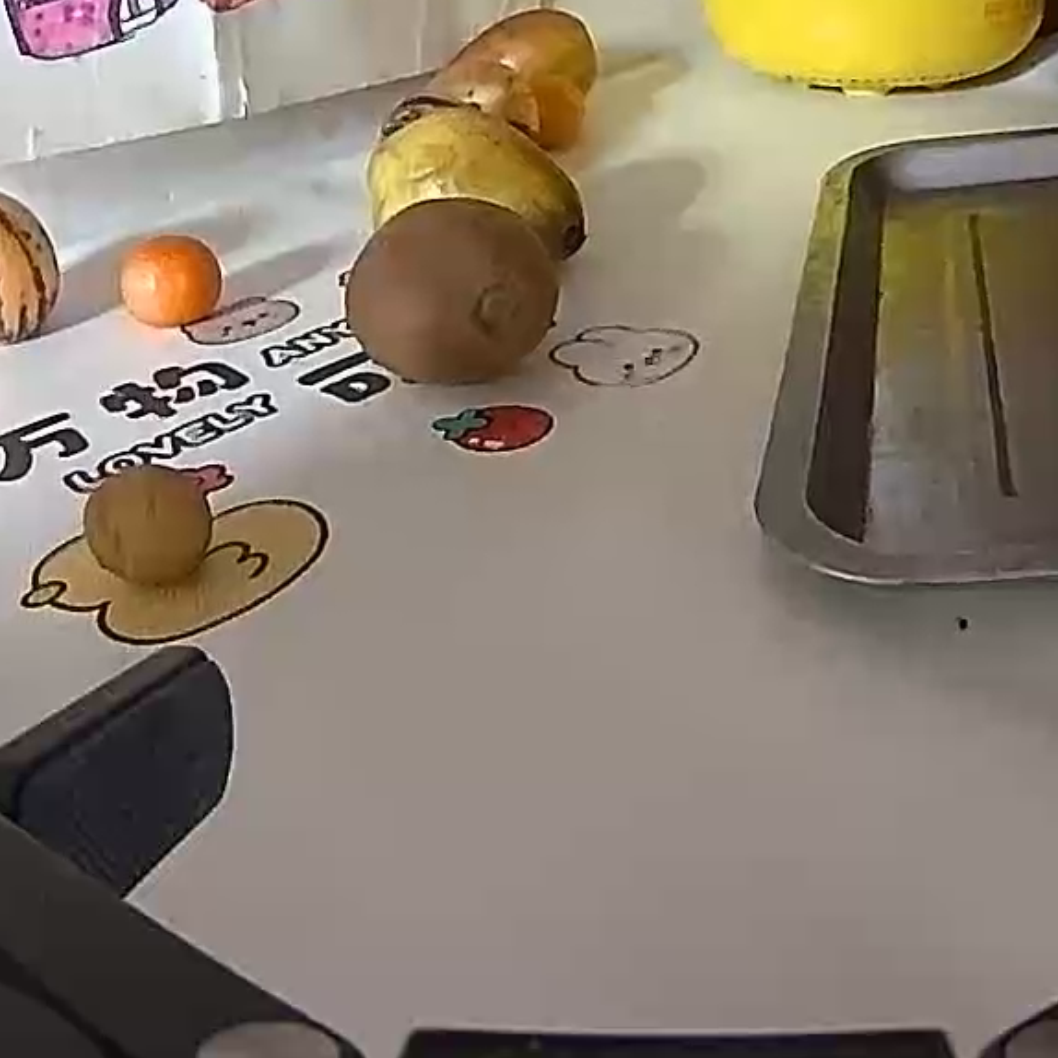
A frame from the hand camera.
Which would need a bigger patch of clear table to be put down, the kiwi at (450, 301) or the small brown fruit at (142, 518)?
the kiwi
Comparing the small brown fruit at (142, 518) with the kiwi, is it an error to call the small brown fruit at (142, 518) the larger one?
yes
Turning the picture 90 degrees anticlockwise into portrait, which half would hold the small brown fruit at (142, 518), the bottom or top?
bottom
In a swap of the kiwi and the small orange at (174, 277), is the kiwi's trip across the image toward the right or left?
left
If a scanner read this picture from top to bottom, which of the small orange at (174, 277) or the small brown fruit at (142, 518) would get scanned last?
the small brown fruit
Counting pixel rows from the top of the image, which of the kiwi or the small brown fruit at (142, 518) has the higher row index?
the small brown fruit
